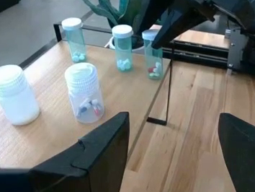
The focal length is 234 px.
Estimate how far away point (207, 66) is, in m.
0.608
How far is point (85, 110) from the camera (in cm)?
25.2
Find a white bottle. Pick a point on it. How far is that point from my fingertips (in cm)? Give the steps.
Where the fingertips would meet: at (178, 124), depth ≈ 11.0 cm
White bottle: at (13, 94), depth ≈ 23.5 cm
Ahead = object depth - fingertip depth = 23.5 - 11.0 = 12.5 cm
Right of the fingertips ≈ -15.6 cm
Down from the fingertips ≈ -0.8 cm
Distance = √(ahead² + right² + down²) = √(12.5² + (-15.6)² + (-0.8)²) = 20.0 cm
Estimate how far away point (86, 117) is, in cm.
25.5
